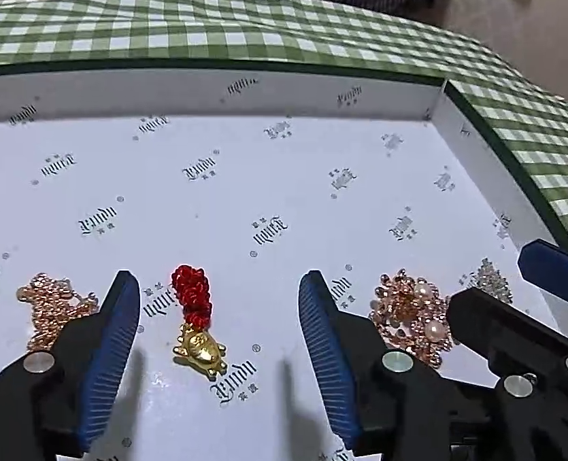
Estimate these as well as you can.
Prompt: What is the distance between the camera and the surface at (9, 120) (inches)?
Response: around 7.6 in

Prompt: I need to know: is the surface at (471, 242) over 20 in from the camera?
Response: nope

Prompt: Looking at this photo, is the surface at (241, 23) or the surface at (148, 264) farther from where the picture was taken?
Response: the surface at (241, 23)

